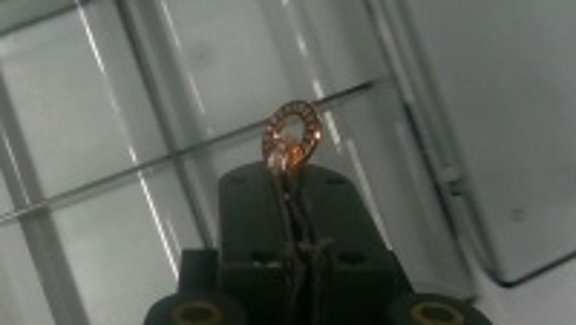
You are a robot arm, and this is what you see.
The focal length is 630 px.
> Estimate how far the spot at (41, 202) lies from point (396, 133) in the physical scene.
roughly 114 mm
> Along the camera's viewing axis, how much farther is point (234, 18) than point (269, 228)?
roughly 111 mm
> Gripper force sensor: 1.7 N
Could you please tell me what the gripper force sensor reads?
1.7 N
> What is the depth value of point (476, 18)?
roughly 209 mm
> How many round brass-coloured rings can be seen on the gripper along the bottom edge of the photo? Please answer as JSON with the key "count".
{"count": 2}
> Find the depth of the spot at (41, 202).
roughly 190 mm
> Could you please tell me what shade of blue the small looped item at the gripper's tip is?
It's copper-orange, not blue.
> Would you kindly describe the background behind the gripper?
Grey, glossy, see-through-looking surfaces with straight edges
